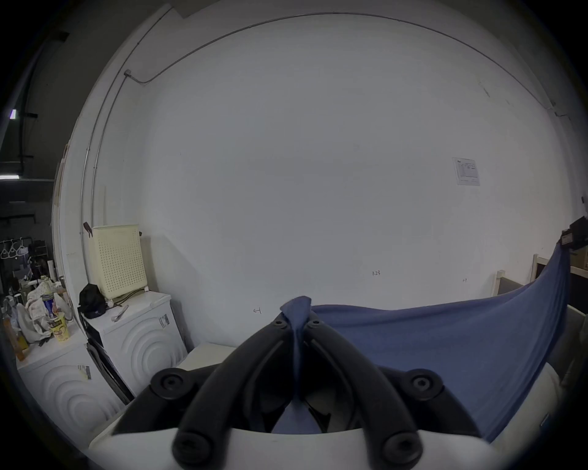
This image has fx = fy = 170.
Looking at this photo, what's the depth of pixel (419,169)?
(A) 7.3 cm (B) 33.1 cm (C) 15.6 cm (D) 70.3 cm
(D) 70.3 cm
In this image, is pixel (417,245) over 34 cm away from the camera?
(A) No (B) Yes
(B) Yes
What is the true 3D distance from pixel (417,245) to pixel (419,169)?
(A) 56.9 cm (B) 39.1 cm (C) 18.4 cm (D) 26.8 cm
(B) 39.1 cm
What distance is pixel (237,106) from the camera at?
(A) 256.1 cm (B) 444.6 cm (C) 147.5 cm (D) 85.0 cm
(D) 85.0 cm
